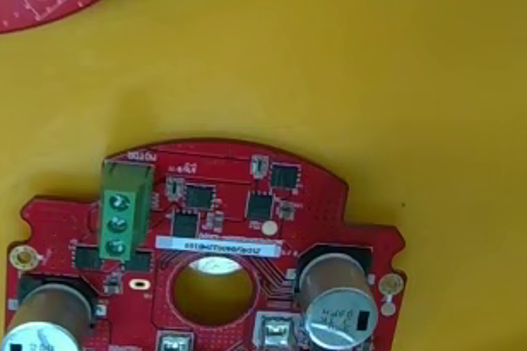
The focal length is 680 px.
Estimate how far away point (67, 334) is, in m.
0.138
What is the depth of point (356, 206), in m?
0.159
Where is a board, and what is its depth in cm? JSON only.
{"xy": [202, 297], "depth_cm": 16.0}
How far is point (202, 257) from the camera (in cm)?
15.4
